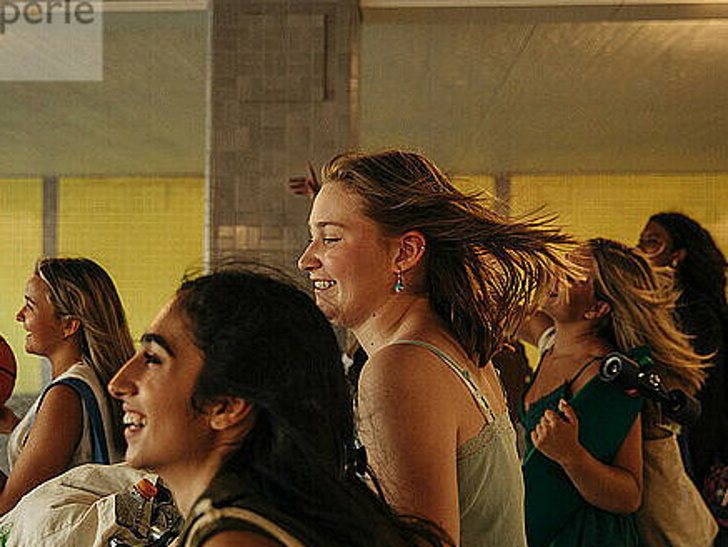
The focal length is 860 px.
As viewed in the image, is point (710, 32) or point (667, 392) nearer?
point (667, 392)

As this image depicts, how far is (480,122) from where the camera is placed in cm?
936

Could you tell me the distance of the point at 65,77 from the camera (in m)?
7.39

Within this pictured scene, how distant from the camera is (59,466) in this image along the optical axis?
225 cm

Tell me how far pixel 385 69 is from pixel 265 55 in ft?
9.22

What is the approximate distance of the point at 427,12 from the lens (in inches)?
182

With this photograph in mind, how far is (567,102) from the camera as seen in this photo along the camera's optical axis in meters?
8.47

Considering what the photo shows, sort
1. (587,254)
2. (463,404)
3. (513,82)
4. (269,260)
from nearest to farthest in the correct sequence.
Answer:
(463,404) → (587,254) → (269,260) → (513,82)

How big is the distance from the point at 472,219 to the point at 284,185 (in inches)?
115

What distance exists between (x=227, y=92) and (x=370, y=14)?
0.88 m

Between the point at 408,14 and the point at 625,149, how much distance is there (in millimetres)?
7762

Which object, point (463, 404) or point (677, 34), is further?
point (677, 34)

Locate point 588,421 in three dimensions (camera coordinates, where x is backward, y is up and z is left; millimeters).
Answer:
(-2273, -390, -595)

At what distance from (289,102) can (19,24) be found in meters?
1.76

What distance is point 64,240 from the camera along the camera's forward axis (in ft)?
48.6

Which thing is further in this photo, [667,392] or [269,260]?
[269,260]

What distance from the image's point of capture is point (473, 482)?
1.35m

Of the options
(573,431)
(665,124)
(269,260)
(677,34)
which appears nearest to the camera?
(573,431)

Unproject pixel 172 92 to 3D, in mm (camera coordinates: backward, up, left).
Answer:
(-8068, 1696, 1798)

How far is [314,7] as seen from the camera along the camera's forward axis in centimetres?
436

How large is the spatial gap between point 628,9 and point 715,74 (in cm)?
320

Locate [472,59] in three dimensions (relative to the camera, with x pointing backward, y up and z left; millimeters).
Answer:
(-6635, 1642, -831)

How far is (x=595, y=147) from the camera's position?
1151 centimetres
